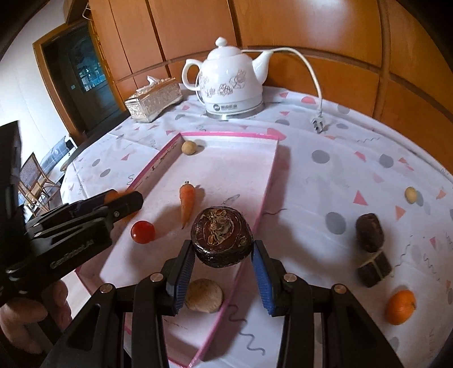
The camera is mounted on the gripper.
The estimated width of the dark brown round fruit at pixel (x=222, y=237) is 4 cm.
From the viewpoint of this photo, the small tan fruit at pixel (x=188, y=147) is 29 cm away.
From the lens, the carrot is about 21 cm away.
